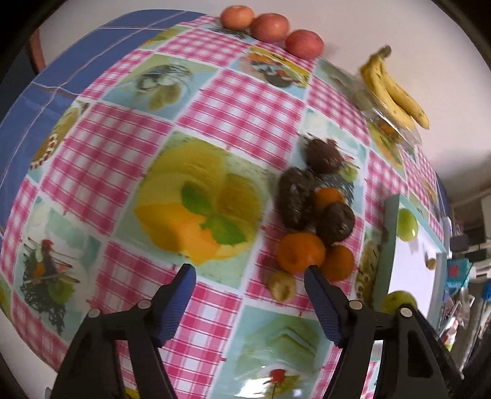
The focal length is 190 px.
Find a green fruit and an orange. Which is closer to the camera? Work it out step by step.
Green fruit: at (406, 220), depth ≈ 19.5 cm
Orange: at (299, 249), depth ≈ 13.6 cm
Compare the depths: 13.6 < 19.5
Closer to the camera: orange
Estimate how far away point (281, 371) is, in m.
0.135
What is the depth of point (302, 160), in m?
0.197
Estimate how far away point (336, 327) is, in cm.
6.3
